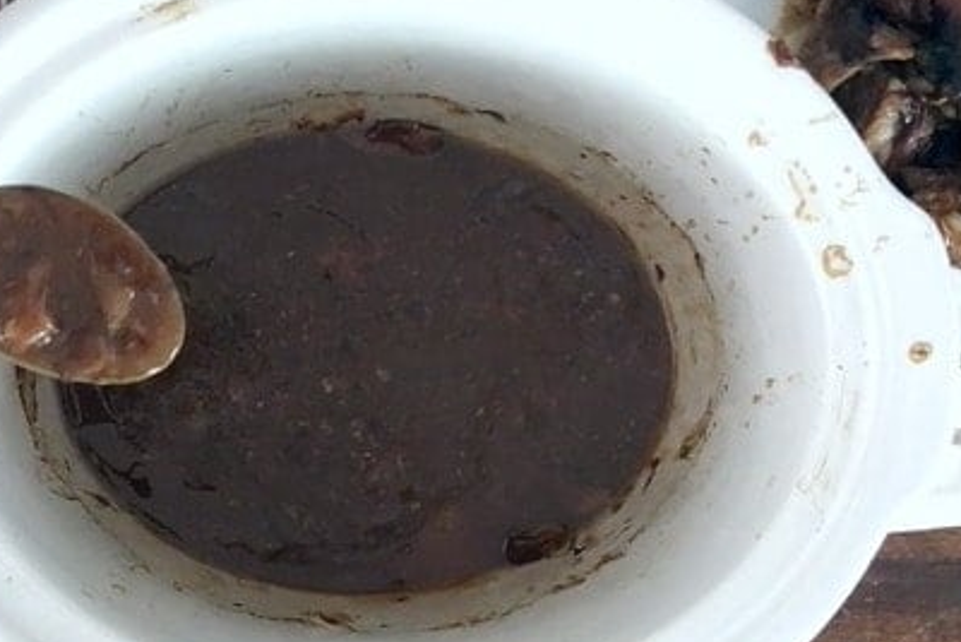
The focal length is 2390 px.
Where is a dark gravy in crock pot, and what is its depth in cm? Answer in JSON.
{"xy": [385, 366], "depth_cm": 70.5}
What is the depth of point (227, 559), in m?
0.698
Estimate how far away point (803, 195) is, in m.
0.609
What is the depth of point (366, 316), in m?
0.708
